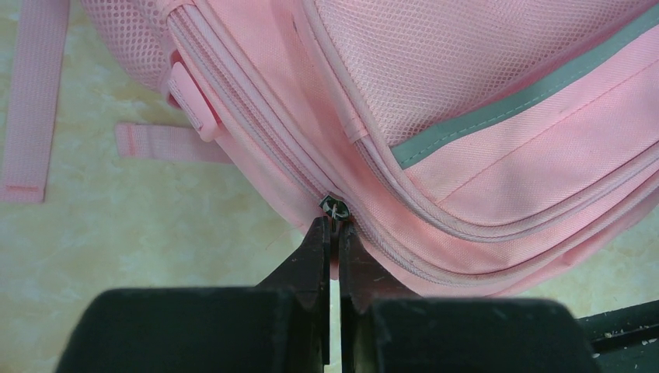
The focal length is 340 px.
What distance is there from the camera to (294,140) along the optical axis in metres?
0.124

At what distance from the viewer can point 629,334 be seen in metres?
0.338

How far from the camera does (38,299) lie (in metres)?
0.258

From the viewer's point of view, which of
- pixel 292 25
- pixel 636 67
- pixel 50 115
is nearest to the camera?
pixel 292 25

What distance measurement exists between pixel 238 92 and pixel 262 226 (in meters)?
0.172

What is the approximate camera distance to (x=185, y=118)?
0.261m

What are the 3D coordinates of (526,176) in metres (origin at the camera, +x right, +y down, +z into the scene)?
(0.079, -0.004, 0.138)

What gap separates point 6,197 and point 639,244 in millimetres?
557

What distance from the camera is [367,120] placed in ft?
0.386

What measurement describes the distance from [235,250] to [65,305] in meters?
0.137

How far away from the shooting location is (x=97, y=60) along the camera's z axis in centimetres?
25.0

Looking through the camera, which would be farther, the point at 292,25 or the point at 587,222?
the point at 587,222

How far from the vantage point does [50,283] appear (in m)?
0.258

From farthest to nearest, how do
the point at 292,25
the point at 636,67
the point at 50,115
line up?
the point at 50,115 > the point at 636,67 > the point at 292,25

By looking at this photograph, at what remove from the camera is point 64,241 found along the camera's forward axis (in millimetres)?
257

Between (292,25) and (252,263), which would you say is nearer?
(292,25)

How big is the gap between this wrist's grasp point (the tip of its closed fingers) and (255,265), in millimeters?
153

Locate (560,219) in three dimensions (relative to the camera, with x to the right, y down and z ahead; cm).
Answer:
(9.8, 1.4, 14.5)

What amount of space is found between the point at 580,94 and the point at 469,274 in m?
0.089

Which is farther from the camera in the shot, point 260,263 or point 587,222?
point 260,263

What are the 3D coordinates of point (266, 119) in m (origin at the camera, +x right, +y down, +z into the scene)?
(-0.025, -0.024, 0.121)

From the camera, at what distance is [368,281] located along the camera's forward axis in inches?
3.20

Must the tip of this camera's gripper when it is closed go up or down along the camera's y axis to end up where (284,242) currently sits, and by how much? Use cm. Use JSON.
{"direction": "down", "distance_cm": 2.8}

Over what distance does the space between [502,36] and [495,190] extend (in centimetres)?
6.0

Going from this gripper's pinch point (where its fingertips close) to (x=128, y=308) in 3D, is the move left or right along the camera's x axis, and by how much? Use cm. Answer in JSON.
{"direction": "left", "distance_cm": 2.1}

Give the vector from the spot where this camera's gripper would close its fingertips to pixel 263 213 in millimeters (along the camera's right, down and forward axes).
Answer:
(-59, 3, 128)

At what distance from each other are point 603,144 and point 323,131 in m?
0.122
